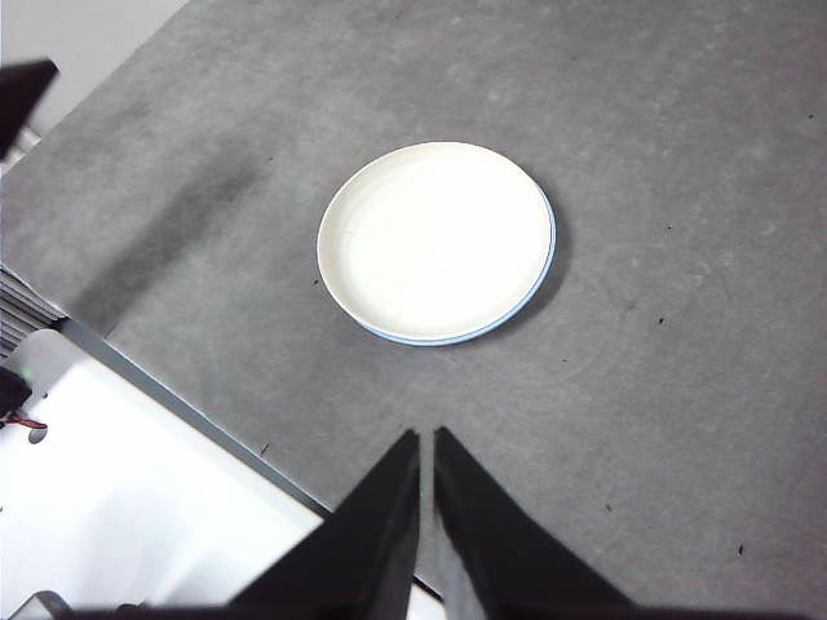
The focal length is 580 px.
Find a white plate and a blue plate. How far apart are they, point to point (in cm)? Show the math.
White plate: pixel (438, 238), depth ≈ 51.9 cm
Blue plate: pixel (544, 264), depth ≈ 46.7 cm
Offset in the image plane ≈ 8.8 cm
Depth offset = 51.9 - 46.7 = 5.2 cm
Straight-line distance = √(offset in the image plane² + depth offset²) = √(8.8² + 5.2²) = 10.2 cm
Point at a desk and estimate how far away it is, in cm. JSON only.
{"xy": [672, 389], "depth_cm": 41.9}
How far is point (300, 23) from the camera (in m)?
0.72
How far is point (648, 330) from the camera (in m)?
0.44
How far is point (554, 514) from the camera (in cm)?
39.9
